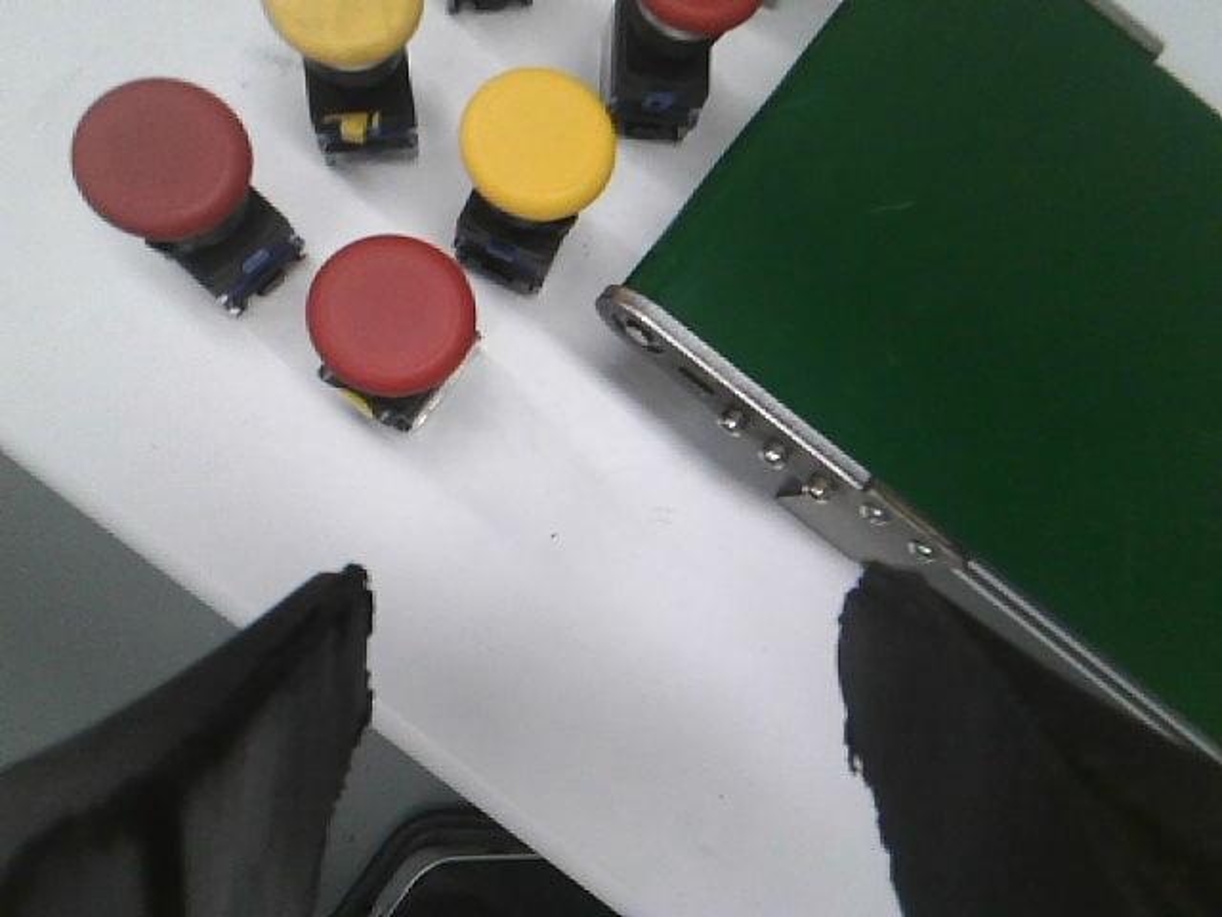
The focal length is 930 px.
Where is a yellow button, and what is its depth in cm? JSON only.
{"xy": [537, 138], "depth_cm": 22.7}
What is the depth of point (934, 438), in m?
0.241
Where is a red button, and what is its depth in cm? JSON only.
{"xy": [163, 163], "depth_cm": 21.1}
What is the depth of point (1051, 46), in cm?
26.1
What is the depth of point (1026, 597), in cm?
24.1
